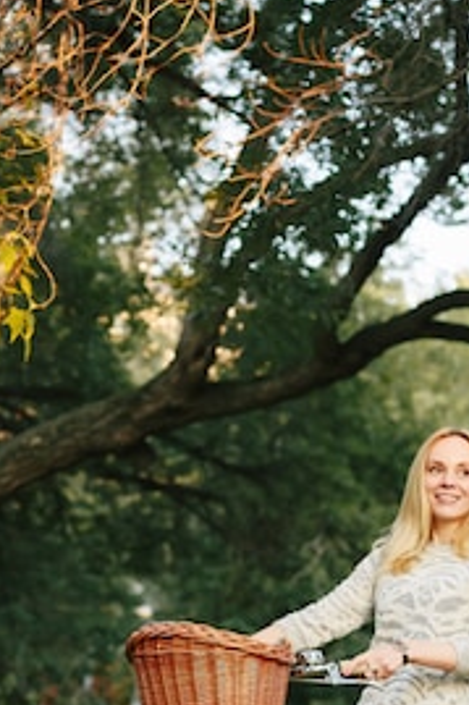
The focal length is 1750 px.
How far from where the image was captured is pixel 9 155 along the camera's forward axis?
5578 millimetres

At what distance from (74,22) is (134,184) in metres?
8.29

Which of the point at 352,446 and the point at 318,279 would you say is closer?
the point at 318,279

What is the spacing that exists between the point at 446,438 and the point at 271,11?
520cm

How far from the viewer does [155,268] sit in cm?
1493

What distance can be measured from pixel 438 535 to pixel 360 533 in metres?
11.2

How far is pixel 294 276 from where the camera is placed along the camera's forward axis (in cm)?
1105

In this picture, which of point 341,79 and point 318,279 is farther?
point 318,279

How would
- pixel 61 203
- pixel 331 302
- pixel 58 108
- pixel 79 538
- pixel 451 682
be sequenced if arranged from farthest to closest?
1. pixel 79 538
2. pixel 61 203
3. pixel 331 302
4. pixel 58 108
5. pixel 451 682

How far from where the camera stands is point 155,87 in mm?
11649

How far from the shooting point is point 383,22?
25.7 feet

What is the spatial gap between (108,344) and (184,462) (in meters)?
1.36

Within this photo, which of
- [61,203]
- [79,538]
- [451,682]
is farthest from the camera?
[79,538]

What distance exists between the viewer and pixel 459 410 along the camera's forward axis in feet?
73.0

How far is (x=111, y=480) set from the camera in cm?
1606

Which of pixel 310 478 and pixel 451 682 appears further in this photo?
pixel 310 478

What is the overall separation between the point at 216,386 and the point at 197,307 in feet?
7.62

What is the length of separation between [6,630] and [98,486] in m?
1.61

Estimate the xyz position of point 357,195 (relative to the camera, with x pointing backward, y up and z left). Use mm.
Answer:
(-9263, 822, -643)

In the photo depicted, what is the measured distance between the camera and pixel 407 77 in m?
7.56

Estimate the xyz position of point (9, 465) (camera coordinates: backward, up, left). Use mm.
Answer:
(-12469, -806, 1612)

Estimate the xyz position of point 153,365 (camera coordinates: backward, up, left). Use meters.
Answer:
(-21.33, -0.16, 0.99)

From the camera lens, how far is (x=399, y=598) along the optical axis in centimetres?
493
